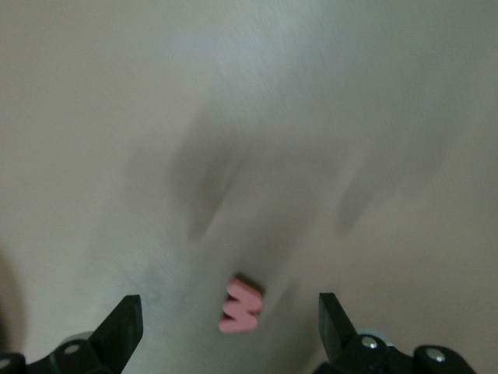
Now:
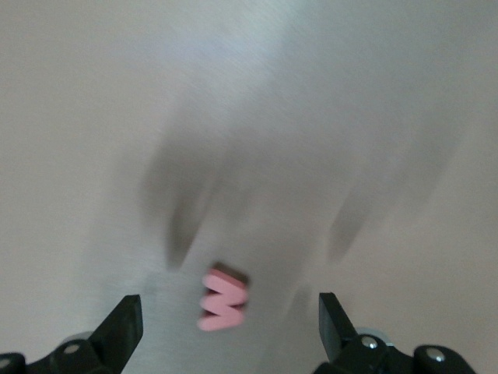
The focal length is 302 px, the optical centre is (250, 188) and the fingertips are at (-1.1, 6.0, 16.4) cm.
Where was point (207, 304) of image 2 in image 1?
[227, 309]
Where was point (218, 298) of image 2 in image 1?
[238, 305]
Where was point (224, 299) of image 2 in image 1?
[243, 307]
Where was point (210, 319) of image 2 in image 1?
[229, 323]
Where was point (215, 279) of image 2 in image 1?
[236, 288]
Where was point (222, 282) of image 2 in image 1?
[242, 292]
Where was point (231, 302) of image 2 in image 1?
[249, 309]
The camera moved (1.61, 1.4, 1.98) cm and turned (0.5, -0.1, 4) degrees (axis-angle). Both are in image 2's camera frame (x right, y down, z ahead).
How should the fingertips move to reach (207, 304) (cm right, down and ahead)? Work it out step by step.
Match in image 1: (227, 309)
Lens distortion: small
With the camera's turn undone = (227, 309) rotated by (-0.5, 0.1, -4) degrees = (236, 313)
Shift in x = 236 − 207 = 29 px
Pixels from centre = 236 − 250 = -14 px
Depth = (focal length × move right − pixels from centre × move ahead) ÷ shift = (302 × 1.61 − (-14) × 1.98) ÷ 29 = (486.22 − (-27.72)) ÷ 29 = 513.94 ÷ 29 = 17.7 cm
Right of the camera = (x − centre x) × depth ÷ focal length = (207 − 250) × 17.7 ÷ 302 = -2.5 cm
Down from the camera = (y − centre y) × depth ÷ focal length = (304 − 188) × 17.7 ÷ 302 = 6.8 cm
Offset = (right, down, depth) − fingertips = (-2.5, 6.8, 17.7) − (-1.1, 6.0, 16.4) = (-1.4, 0.8, 1.3) cm
Between the fingers? maybe
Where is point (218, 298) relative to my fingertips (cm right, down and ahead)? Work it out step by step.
Match in image 1: (238, 305)
Lens distortion: small
With the camera's turn undone = (238, 305) rotated by (-0.5, 0.1, -4) degrees = (247, 309)
Shift in x = 247 − 218 = 29 px
Pixels from centre = 247 − 250 = -3 px
Depth = (focal length × move right − pixels from centre × move ahead) ÷ shift = (302 × 1.61 − (-3) × 1.98) ÷ 29 = (486.22 − (-5.94)) ÷ 29 = 492.16 ÷ 29 = 17.0 cm
Right of the camera = (x − centre x) × depth ÷ focal length = (218 − 250) × 17.0 ÷ 302 = -1.8 cm
Down from the camera = (y − centre y) × depth ÷ focal length = (298 − 188) × 17.0 ÷ 302 = 6.2 cm
Offset = (right, down, depth) − fingertips = (-1.8, 6.2, 17.0) − (-1.1, 6.0, 16.4) = (-0.7, 0.2, 0.6) cm
Between the fingers? maybe
